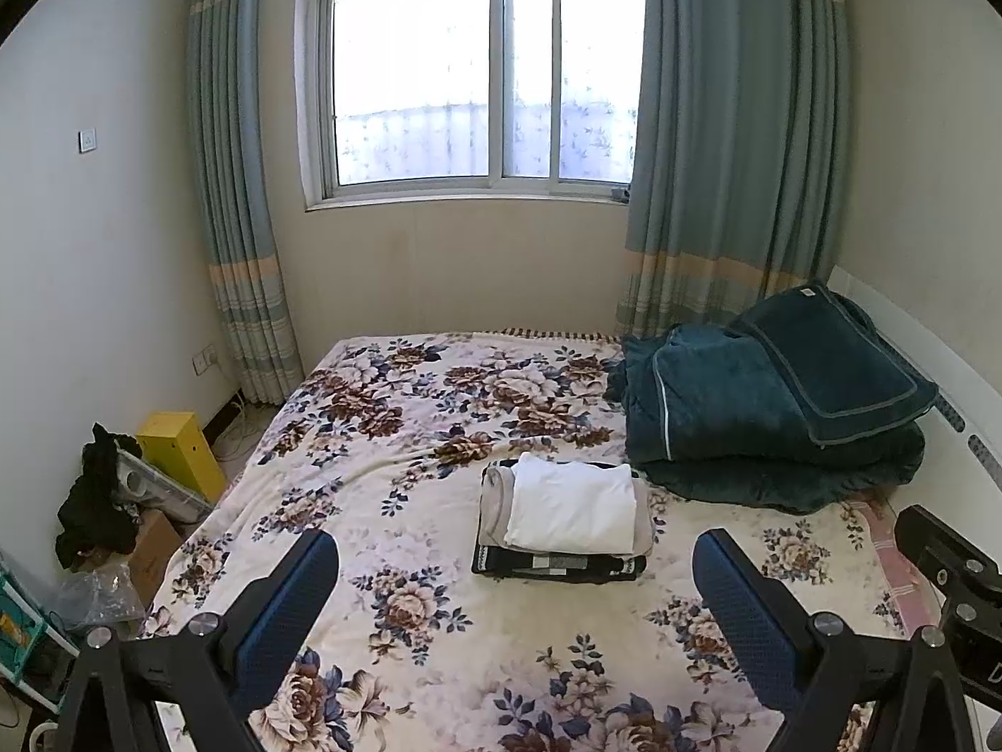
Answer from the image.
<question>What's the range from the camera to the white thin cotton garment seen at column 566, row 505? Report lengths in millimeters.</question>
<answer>706 millimeters, roughly.</answer>
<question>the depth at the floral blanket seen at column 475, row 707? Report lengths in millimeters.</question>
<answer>562 millimeters from the camera.</answer>
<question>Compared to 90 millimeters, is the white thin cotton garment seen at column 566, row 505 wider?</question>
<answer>yep</answer>
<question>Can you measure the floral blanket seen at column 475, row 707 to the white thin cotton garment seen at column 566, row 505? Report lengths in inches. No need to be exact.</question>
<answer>About 15 inches apart.</answer>
